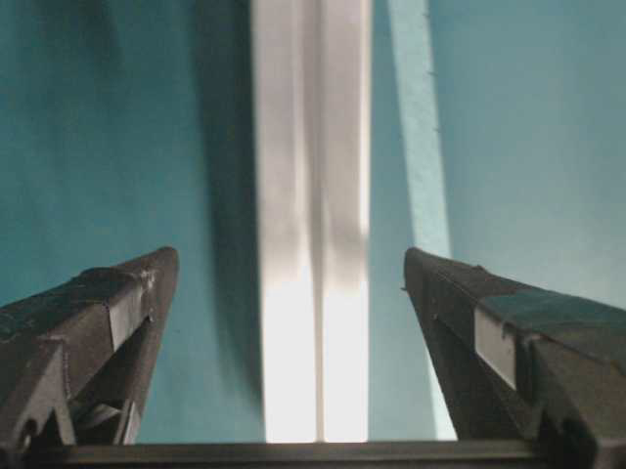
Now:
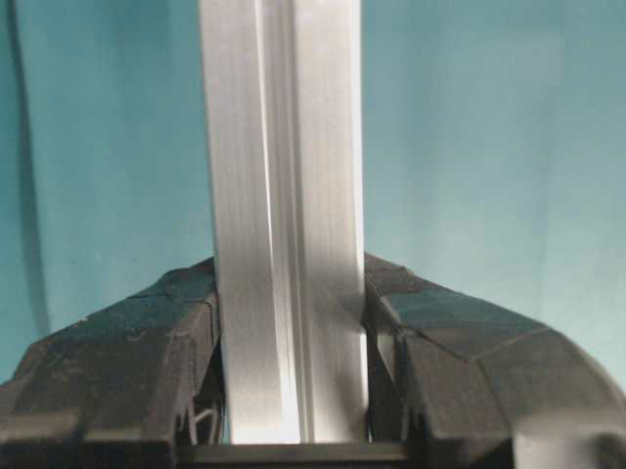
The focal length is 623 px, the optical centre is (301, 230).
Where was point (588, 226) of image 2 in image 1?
out of view
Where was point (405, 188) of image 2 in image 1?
[588, 238]
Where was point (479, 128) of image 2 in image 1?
out of view
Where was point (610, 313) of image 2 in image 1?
out of view
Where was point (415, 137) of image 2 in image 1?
[598, 143]
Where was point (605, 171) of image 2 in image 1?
out of view
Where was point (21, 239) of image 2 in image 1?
out of view
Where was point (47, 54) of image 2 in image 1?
out of view
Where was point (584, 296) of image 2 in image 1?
out of view
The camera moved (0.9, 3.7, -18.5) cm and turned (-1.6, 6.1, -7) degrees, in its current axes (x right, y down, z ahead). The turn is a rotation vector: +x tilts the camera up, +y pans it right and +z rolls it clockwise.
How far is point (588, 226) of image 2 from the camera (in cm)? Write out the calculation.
In image 1: out of view, so can't triangulate
Depth by eye ~ 42.9 cm
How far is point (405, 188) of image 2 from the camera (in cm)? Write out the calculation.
In image 1: (588, 238)
Lens distortion: small
With the camera's turn undone = (588, 238) rotated by (1.6, -6.1, 7) degrees = (509, 250)
Parallax in x = 509 - 405 = 104 px
Pixels from centre = 509 - 301 = 208 px
Depth = (focal length * move right - pixels from centre * move ahead) / parallax = (623 * 0.9 - 208 * (-18.5)) / 104 = (560.7 - (-3848)) / 104 = 4408.7 / 104 = 42.4 cm
